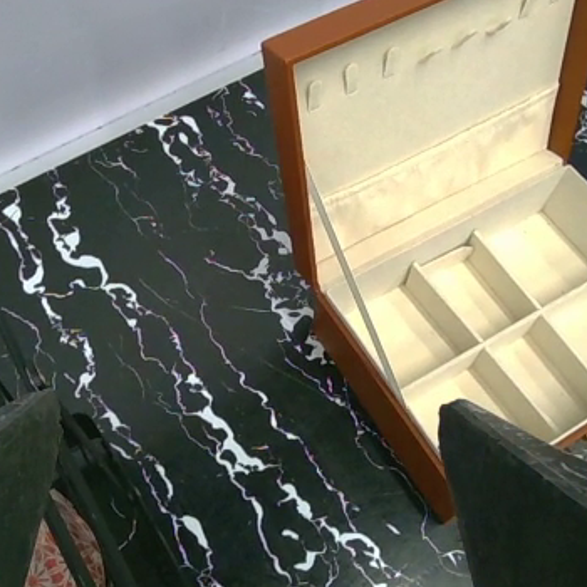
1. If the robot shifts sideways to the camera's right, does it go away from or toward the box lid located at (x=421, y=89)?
toward
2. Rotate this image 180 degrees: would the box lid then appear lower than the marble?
yes
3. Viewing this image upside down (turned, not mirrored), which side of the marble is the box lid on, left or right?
left
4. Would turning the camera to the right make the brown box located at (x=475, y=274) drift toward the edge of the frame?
no
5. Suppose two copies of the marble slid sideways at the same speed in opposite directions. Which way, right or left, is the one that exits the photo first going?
left
